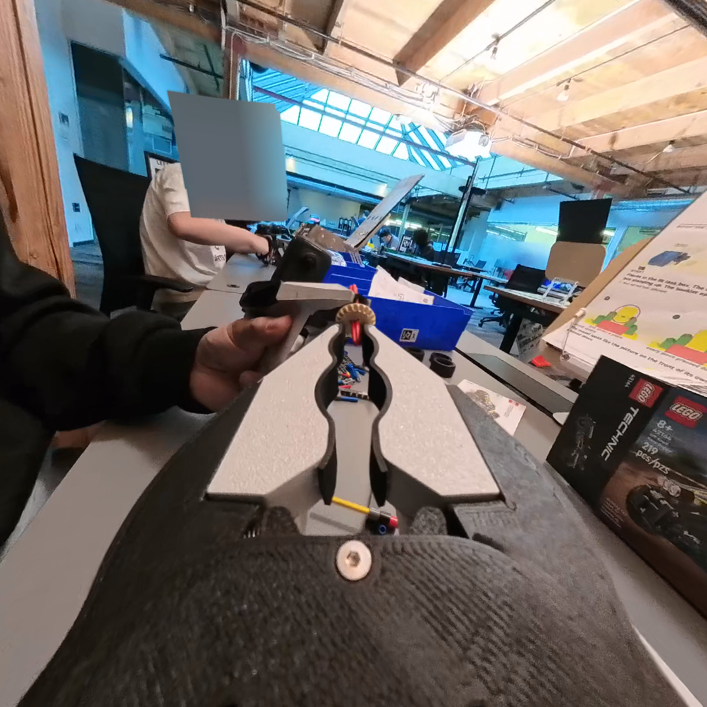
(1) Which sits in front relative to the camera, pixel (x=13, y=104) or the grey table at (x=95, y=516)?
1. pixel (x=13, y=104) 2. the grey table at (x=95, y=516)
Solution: 2.
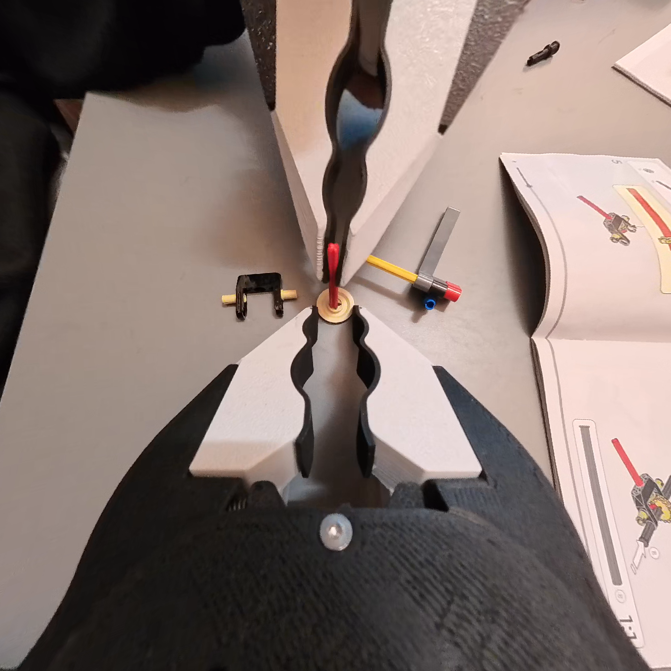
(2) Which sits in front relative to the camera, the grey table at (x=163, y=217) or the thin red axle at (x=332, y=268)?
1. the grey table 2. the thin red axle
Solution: 2.
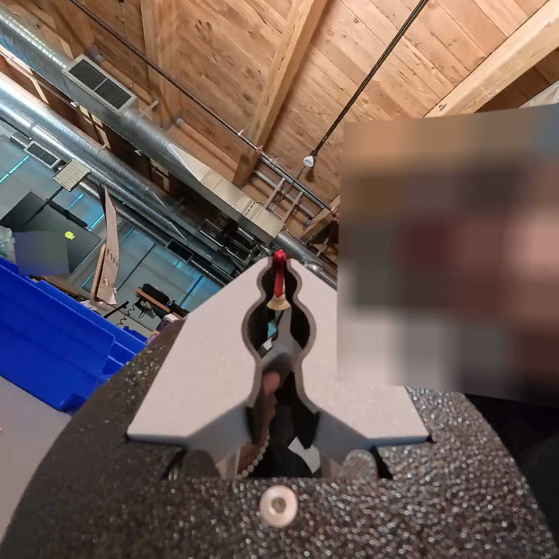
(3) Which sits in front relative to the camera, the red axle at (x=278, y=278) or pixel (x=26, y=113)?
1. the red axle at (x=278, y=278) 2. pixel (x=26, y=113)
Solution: 1.
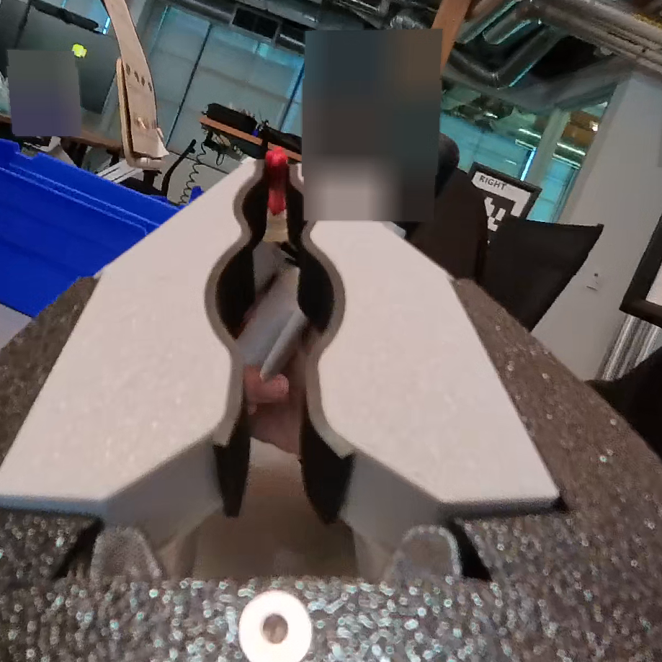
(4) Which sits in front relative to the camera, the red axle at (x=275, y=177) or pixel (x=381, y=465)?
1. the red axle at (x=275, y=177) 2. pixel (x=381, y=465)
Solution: 2.
